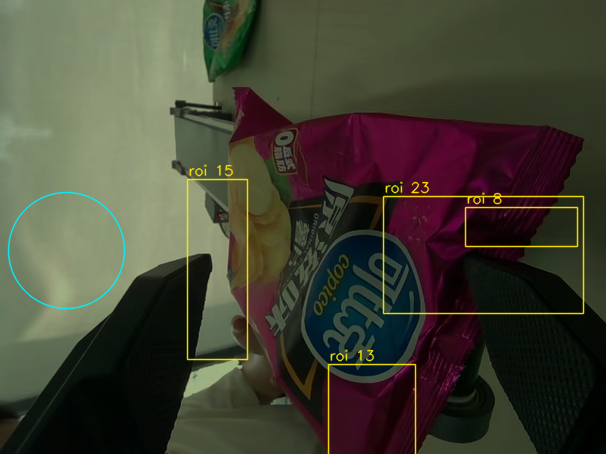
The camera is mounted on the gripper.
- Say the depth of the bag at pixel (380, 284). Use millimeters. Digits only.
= 110
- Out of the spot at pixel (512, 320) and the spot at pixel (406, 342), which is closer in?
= spot at pixel (512, 320)
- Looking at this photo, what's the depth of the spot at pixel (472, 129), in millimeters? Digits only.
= 91
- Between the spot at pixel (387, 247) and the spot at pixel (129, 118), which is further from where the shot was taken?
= spot at pixel (129, 118)
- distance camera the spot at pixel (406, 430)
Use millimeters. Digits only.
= 100
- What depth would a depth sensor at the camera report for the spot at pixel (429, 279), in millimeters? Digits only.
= 98
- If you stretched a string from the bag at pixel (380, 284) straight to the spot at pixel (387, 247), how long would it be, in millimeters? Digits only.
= 11
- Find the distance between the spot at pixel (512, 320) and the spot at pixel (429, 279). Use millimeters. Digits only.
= 23
